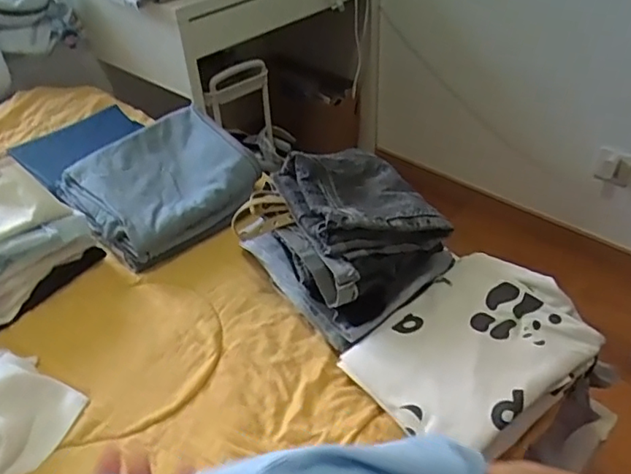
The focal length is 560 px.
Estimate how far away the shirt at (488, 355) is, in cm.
69.6
